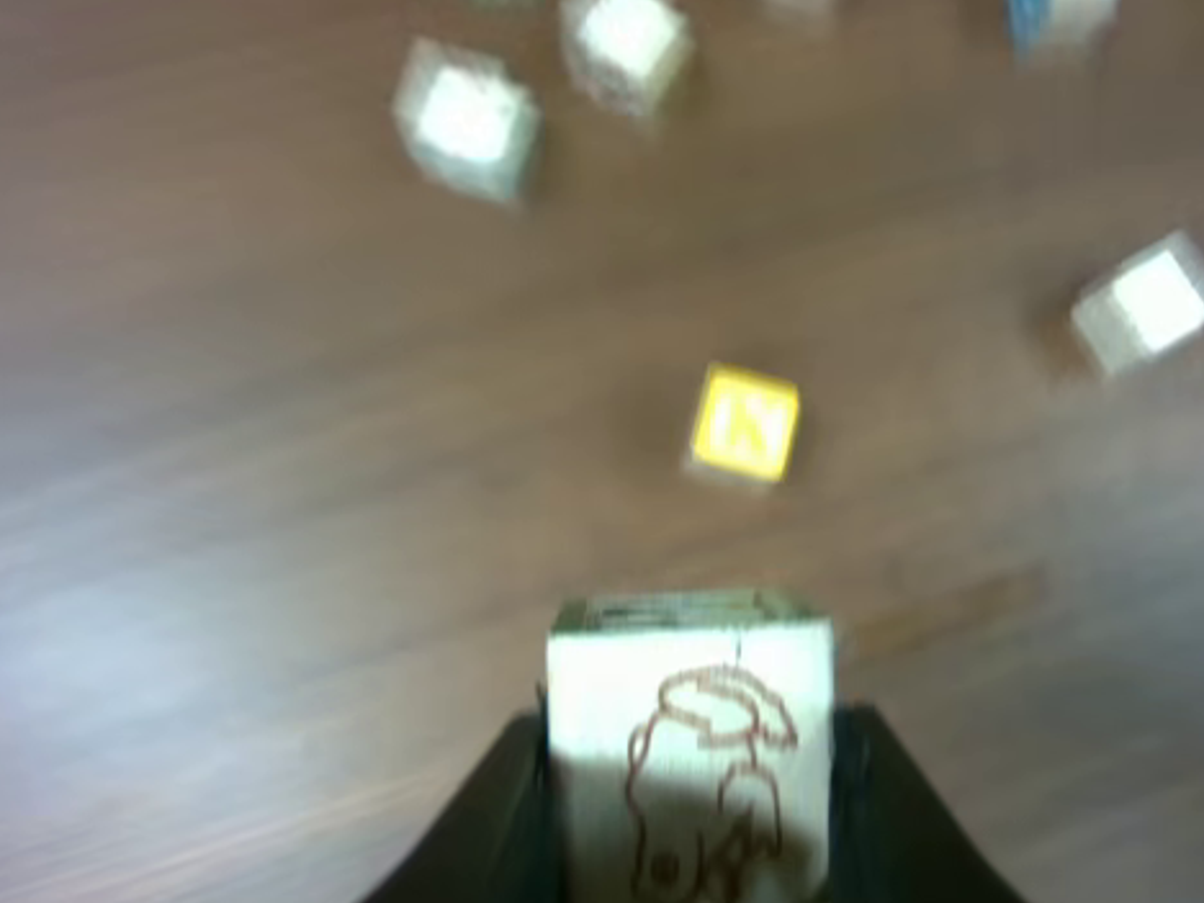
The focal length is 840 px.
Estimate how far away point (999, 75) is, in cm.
33.4
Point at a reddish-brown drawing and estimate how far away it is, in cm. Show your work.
Pixel: (706, 827)
Edge pixels: (626, 789), (778, 789)
Span in pixels = 778 - 626 = 152 px
True span ≈ 1.5 cm
Distance from the camera = focal length × true span / span in pixels = 840 × 1.5 / 152 = 8.3 cm
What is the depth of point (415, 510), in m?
0.27
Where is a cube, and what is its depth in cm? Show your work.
Pixel: (690, 675)
Edge pixels: (551, 753), (829, 753)
Span in pixels = 829 - 551 = 278 px
True span ≈ 2.8 cm
Distance from the camera = focal length × true span / span in pixels = 840 × 2.8 / 278 = 8.5 cm
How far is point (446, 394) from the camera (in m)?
0.28
